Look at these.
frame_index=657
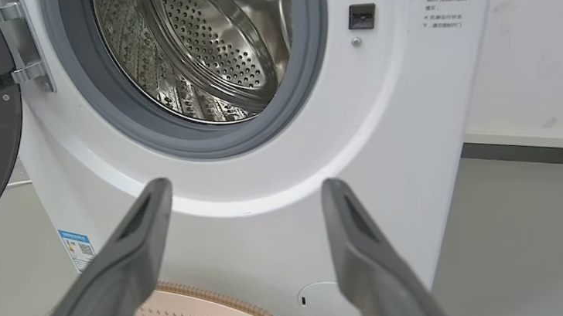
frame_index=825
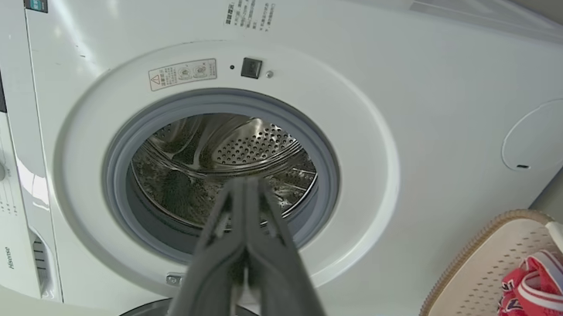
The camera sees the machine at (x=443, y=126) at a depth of 499 mm.
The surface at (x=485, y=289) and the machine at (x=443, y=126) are 270 mm apart.
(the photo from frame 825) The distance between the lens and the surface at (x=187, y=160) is 983 mm.
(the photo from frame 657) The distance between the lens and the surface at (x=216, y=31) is 791 mm.
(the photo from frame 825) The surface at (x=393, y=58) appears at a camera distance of 435 mm.
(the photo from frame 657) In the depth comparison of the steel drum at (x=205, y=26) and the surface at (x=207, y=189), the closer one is the surface at (x=207, y=189).
